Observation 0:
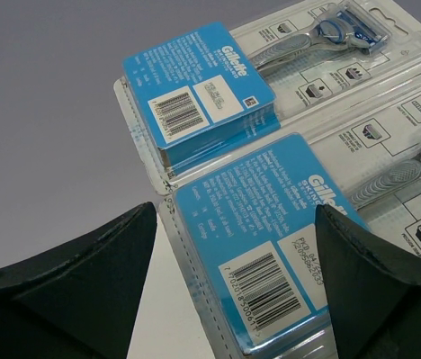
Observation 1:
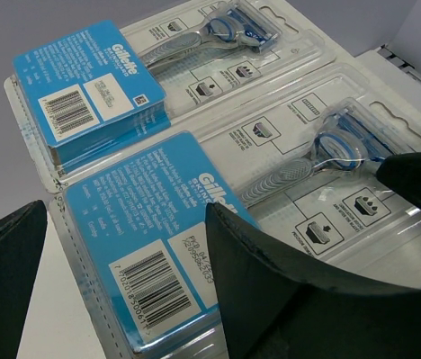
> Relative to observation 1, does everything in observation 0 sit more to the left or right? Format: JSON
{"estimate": "right"}
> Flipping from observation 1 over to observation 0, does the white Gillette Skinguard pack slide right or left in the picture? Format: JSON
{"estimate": "right"}
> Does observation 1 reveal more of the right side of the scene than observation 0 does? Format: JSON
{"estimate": "yes"}
